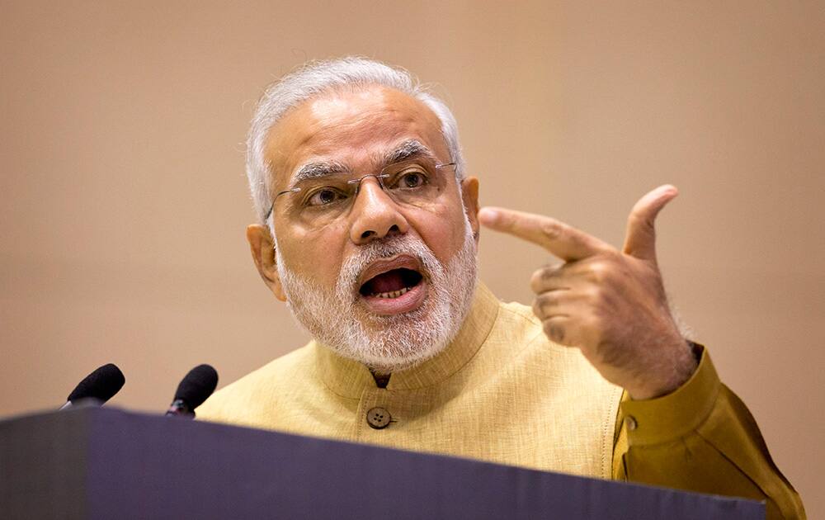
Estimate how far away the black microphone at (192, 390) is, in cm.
162.4
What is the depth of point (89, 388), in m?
1.63
